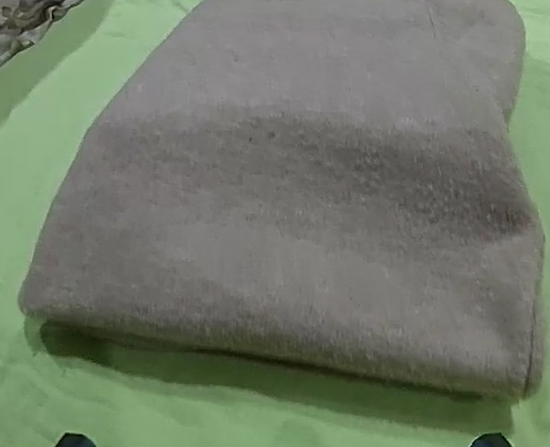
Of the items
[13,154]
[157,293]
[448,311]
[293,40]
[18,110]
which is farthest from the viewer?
[18,110]

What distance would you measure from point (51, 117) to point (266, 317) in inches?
12.88

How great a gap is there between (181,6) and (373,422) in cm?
44.8

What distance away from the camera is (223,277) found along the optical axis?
19.6 centimetres

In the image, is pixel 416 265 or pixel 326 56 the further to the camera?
pixel 326 56

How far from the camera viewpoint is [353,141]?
210 mm

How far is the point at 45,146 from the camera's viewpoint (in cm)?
38.6

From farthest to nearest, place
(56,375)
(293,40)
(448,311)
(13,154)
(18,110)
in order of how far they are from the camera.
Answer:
(18,110) > (13,154) > (293,40) > (56,375) > (448,311)

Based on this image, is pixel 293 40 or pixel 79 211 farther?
pixel 293 40

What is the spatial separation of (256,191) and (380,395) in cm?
9.7

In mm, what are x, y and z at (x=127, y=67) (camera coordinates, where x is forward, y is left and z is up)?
(436, 129, 142)

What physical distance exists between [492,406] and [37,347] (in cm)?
21.8

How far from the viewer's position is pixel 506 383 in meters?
0.155

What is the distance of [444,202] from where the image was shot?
19.4 cm

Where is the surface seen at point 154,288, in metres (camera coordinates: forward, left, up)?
(0.202, 0.048, -0.025)

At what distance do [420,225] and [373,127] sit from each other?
0.045m

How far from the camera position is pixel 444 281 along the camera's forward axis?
184mm

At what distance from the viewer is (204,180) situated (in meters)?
0.223

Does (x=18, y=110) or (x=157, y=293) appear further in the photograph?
(x=18, y=110)

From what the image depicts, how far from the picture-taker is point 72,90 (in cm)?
43.9

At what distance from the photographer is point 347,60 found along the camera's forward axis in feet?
0.817

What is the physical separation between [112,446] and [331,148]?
0.155 m

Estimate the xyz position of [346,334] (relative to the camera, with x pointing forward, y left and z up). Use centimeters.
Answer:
(17.5, -2.5, -3.8)
